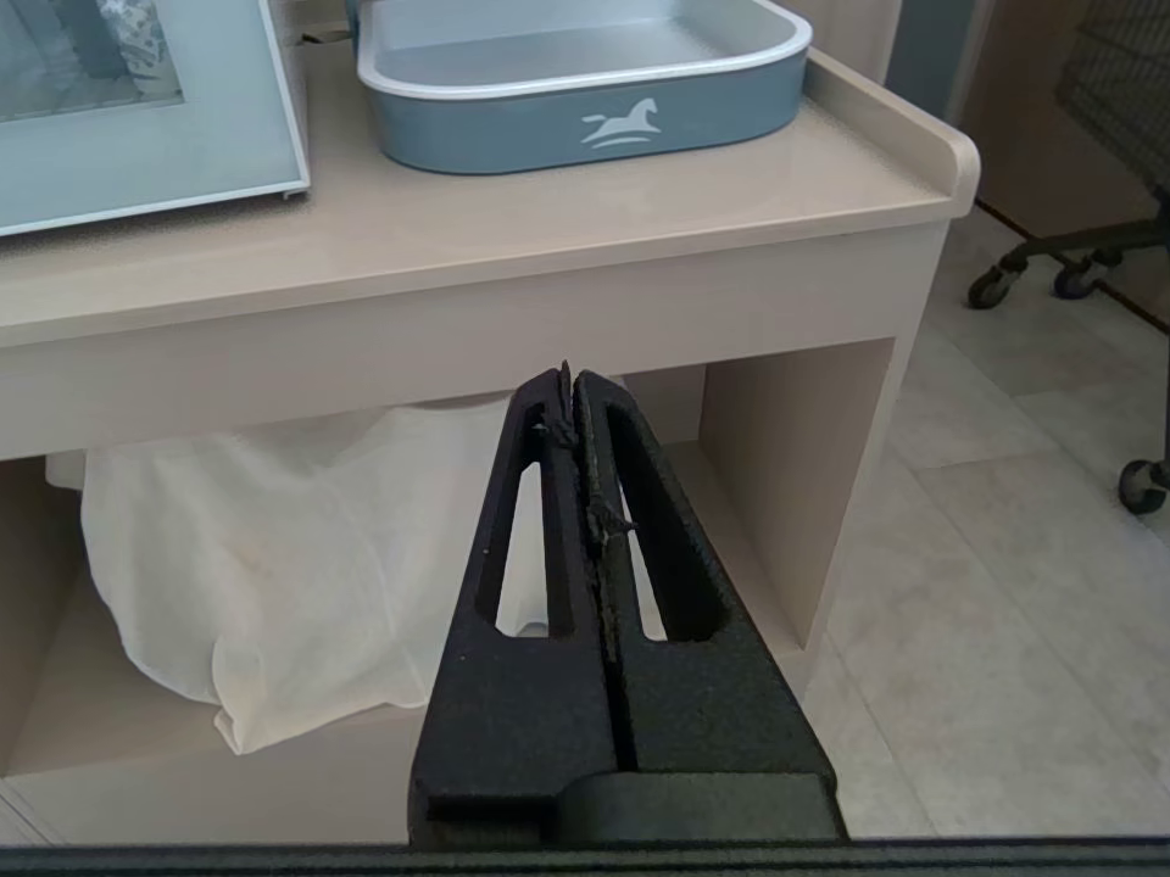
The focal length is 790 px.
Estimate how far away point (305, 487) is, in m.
0.694
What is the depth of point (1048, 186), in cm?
199.8
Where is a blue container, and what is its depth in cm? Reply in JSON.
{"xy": [694, 89], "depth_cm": 54.1}
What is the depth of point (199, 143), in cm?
49.8
